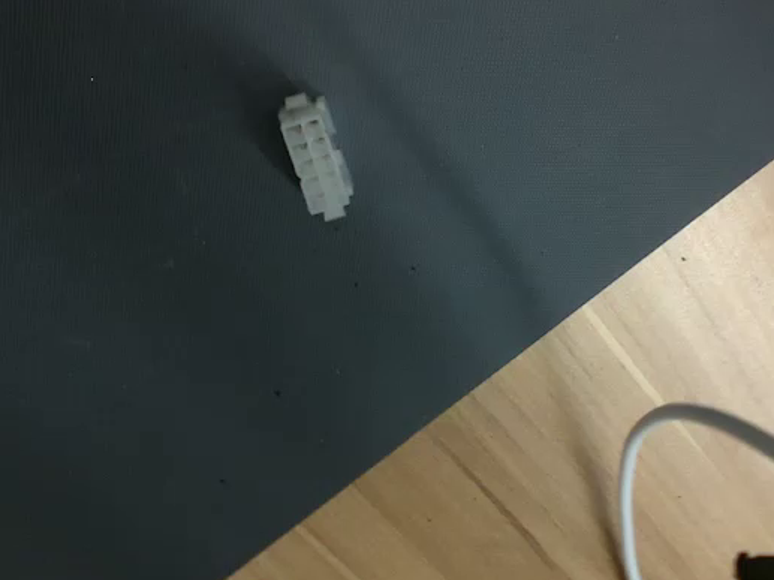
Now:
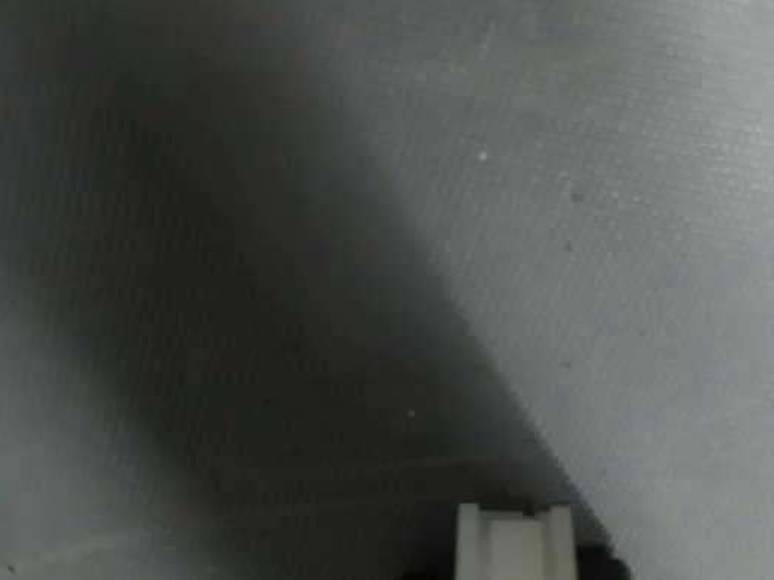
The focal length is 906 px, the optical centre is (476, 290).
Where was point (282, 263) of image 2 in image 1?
[168, 5]
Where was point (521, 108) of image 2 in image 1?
out of view
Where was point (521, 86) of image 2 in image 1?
out of view
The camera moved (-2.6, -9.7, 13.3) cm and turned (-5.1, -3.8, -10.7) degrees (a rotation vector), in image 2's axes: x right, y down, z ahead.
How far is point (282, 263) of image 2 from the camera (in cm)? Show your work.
In image 1: (168, 5)
Lens distortion: small
Corrected for the turn = (168, 5) rotated by (5.1, 3.8, 10.7) degrees = (290, -128)
Disparity in y = -128 - 263 = -391 px
Pixels from centre = -128 - 290 = -418 px
Depth = (focal length · move down - pixels from centre · move ahead) / disparity = (906 · (-9.7) - (-418) · 13.3) / (-391) = (-8788.2 - (-5559.4)) / (-391) = -3228.8 / (-391) = 8.3 cm
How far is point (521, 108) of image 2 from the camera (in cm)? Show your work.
In image 1: out of view, so can't triangulate
Estimated depth ≈ 8.0 cm
